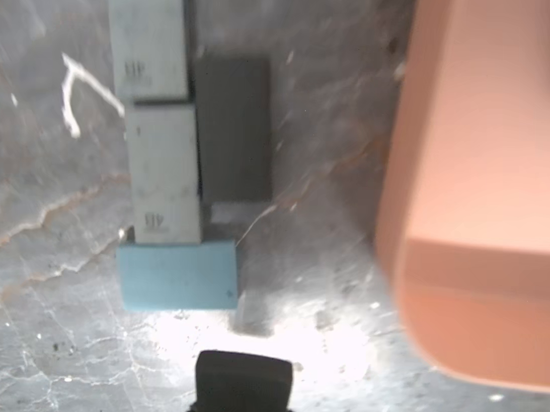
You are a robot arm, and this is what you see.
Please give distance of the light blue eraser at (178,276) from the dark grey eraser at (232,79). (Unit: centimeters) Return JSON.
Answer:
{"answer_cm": 6.7}
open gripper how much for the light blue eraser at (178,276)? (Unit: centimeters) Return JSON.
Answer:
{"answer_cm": 2.3}
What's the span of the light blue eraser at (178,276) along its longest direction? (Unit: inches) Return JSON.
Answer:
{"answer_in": 1.7}
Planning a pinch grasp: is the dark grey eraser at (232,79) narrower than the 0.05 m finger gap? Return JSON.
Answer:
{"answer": true}
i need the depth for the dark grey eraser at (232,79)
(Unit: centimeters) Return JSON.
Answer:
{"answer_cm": 11.2}
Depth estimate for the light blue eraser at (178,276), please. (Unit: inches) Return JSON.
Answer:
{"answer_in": 5.0}
